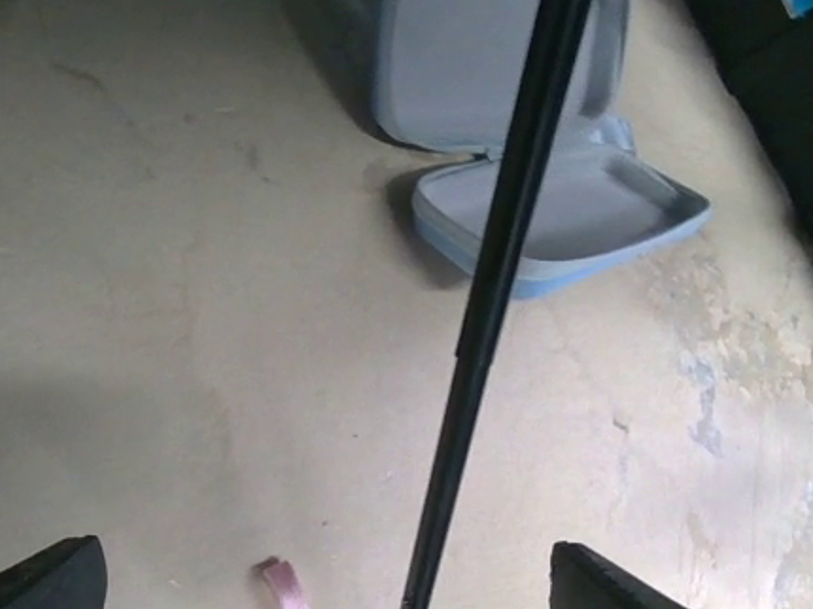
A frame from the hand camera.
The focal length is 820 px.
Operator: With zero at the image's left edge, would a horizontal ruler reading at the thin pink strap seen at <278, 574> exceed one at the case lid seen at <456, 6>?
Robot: No.
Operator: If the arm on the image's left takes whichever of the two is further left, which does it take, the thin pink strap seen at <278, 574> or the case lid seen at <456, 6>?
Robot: The thin pink strap.
